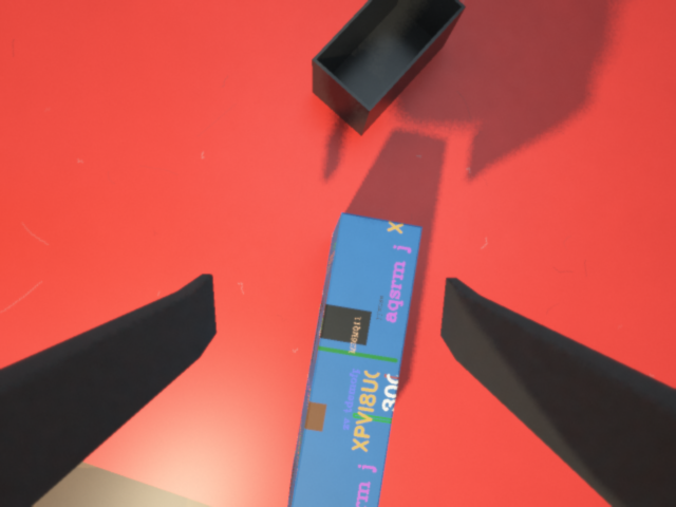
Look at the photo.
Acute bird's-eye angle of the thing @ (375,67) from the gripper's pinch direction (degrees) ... 49
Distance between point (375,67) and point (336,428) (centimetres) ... 21.5
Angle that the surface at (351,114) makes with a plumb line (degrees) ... 0
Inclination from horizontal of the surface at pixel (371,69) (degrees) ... 0
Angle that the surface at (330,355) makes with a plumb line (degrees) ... 90
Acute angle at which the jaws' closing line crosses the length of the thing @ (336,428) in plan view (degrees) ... 81
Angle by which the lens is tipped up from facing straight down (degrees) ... 5
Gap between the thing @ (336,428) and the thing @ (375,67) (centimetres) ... 6.6
